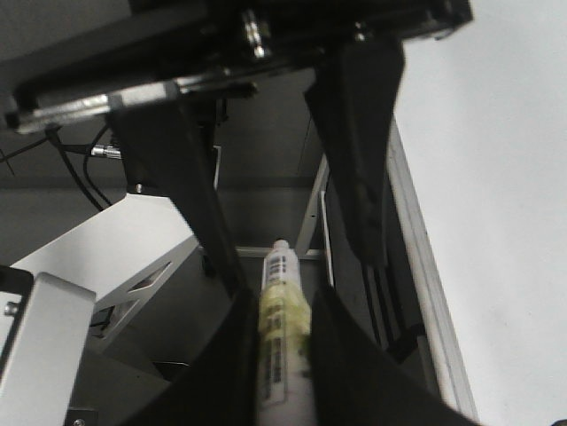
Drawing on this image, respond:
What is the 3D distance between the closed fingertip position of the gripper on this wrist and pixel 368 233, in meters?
0.041

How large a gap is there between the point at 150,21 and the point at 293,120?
1.078 metres

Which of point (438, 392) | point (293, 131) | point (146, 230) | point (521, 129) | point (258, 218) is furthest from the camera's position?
point (258, 218)

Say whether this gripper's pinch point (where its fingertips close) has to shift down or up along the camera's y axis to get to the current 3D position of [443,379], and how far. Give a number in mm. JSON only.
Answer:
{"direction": "down", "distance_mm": 91}

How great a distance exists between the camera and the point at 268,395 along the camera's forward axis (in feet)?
0.270

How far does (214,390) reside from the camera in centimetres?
7.0

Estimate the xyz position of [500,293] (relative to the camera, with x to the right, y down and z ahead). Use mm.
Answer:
(155, 65, 316)

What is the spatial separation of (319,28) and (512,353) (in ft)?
0.862

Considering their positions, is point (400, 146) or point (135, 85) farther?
point (400, 146)

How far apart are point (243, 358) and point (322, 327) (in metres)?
0.020

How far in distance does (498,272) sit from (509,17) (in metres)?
0.269

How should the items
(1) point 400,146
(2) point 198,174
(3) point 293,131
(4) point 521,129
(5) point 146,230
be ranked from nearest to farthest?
(2) point 198,174 < (4) point 521,129 < (1) point 400,146 < (5) point 146,230 < (3) point 293,131

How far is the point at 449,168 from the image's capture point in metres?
0.391

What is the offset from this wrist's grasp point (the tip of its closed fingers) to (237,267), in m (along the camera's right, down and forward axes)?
(-0.016, -0.012, 0.015)

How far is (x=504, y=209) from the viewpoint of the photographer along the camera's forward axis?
345mm

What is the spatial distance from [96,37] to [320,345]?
0.096 m

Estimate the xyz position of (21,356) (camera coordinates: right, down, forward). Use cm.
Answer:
(-8.6, 4.9, 14.2)

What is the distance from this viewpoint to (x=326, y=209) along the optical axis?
918 mm

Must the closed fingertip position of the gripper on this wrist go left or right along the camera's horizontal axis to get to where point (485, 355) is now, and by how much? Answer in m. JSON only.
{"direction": "right", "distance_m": 0.136}

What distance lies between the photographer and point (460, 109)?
416mm

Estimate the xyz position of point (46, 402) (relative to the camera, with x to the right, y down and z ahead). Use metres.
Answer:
(-0.078, 0.064, 0.141)

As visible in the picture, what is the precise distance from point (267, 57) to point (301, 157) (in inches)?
46.16

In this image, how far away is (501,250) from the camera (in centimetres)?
33.0

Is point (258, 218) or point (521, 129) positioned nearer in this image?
point (521, 129)

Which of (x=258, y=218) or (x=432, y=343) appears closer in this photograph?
(x=432, y=343)

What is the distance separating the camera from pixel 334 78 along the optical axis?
0.133m

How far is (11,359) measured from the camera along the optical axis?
0.458 ft
